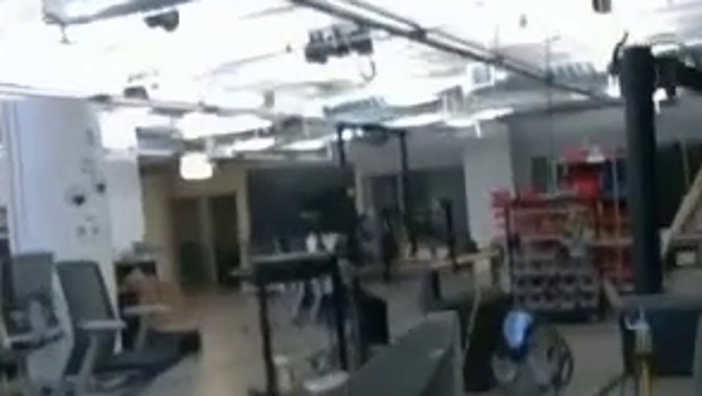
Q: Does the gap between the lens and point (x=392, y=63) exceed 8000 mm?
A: no
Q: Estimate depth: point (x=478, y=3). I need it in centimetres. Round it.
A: approx. 445 cm
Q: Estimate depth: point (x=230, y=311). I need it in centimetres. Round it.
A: approx. 478 cm
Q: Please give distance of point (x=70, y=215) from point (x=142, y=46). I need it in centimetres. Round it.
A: approx. 106 cm
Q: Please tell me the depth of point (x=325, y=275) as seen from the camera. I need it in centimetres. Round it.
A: approx. 377 cm
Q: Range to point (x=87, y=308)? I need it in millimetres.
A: approx. 4317 mm
